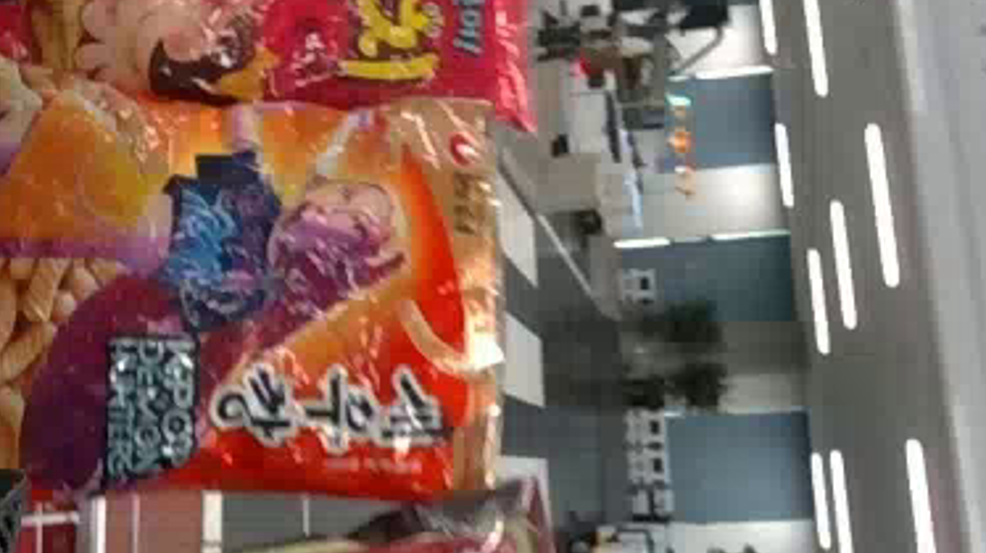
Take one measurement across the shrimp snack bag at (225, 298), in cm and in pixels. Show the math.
Real size ≈ 13.8 cm
Endpoints: (215, 489), (237, 105)
Size in pixels = √((237 − 215)² + (489 − 105)²) = 385 px
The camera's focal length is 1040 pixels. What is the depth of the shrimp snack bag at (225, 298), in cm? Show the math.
Distance from the camera = focal length × real size / size in pixels = 1040 × 13.8 / 385 = 37.3 cm
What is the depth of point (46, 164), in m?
0.35
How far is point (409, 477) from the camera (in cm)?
38.2
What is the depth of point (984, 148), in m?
0.38
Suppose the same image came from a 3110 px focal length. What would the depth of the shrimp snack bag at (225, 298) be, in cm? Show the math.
Distance from the camera = focal length × real size / size in pixels = 3110 × 13.8 / 385 = 111.5 cm
